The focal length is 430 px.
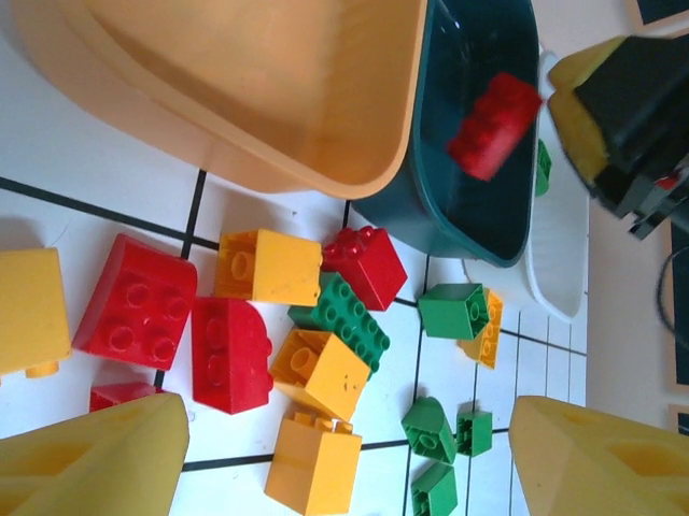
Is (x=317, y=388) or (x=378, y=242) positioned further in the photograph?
(x=378, y=242)

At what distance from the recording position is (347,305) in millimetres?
241

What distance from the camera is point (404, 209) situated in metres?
0.242

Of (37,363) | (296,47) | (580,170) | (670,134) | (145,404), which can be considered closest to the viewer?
(145,404)

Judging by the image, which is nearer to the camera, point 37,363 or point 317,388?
point 37,363

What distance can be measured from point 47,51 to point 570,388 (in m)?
0.681

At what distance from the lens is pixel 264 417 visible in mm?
220

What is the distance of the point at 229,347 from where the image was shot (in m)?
0.172

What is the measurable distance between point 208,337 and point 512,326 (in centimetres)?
37.2

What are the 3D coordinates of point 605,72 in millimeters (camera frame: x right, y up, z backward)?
(133, 95, -213)

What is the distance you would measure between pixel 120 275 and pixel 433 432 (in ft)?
0.739

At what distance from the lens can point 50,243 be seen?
0.507 ft

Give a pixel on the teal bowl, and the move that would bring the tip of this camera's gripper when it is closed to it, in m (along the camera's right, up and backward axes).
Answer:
(474, 214), offset (0.108, 0.073, -0.261)

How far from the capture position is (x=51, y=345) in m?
0.140

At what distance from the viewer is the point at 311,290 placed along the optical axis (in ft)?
0.677

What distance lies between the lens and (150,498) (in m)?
0.077

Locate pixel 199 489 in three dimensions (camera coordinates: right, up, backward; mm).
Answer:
(-65, -104, -192)

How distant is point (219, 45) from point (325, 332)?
0.152m
